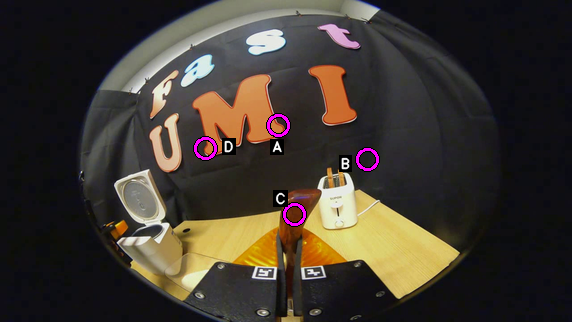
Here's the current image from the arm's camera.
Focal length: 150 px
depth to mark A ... 52.6 centimeters
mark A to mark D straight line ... 34.1 centimeters
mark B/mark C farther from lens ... mark B
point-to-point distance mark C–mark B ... 59.7 centimeters
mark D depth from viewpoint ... 55.5 centimeters
